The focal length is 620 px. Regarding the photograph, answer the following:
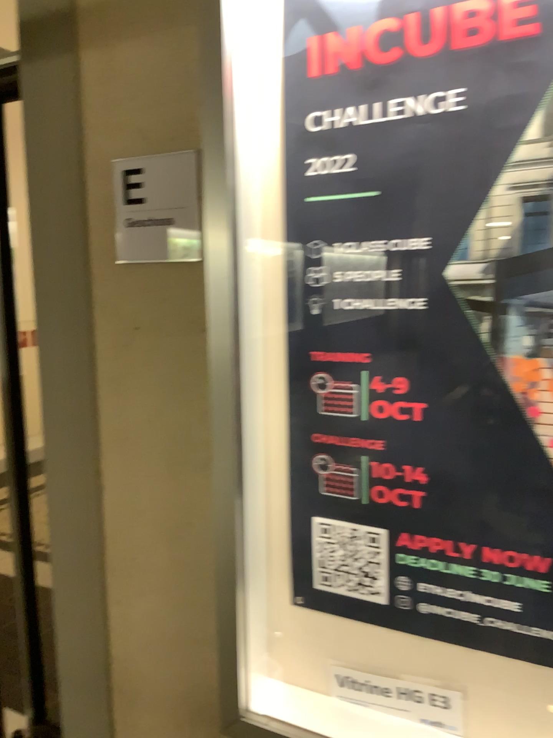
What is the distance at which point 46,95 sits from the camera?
53.4 inches

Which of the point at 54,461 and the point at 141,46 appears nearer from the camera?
the point at 141,46

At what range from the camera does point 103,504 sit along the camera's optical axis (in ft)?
4.74

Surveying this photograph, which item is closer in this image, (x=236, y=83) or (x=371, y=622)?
(x=236, y=83)

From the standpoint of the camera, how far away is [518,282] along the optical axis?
3.06 feet

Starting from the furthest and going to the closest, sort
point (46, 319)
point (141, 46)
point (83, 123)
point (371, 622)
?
point (46, 319), point (83, 123), point (141, 46), point (371, 622)

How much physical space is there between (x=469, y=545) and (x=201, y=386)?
1.87 ft

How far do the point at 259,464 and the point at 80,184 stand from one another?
2.37 feet

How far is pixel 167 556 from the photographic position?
1.37 m

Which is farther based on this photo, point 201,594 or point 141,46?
point 201,594

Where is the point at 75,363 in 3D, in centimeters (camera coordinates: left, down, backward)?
(46, 1, -141)

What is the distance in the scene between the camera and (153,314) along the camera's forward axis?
1309mm

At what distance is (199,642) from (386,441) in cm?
67

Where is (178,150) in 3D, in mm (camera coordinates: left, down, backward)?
(192, -418, -1228)

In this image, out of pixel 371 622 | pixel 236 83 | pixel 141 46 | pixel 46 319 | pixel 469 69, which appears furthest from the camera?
pixel 46 319

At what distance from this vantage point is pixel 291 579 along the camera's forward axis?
1.18 meters

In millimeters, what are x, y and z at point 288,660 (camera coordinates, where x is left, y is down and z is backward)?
(-25, 588, -1217)

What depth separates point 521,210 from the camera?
3.01 ft

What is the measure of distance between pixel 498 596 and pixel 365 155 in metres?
0.75

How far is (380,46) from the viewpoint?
0.99 metres

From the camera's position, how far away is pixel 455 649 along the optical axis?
1.06 m

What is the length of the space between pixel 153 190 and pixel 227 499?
0.64m

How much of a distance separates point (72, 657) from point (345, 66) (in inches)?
57.4
